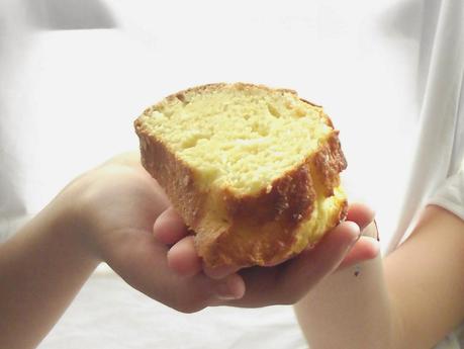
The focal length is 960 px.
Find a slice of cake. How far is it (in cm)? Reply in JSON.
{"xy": [246, 170], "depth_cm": 49.9}
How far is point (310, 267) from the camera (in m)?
0.498
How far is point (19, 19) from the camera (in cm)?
72.2
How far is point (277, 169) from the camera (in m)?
0.494
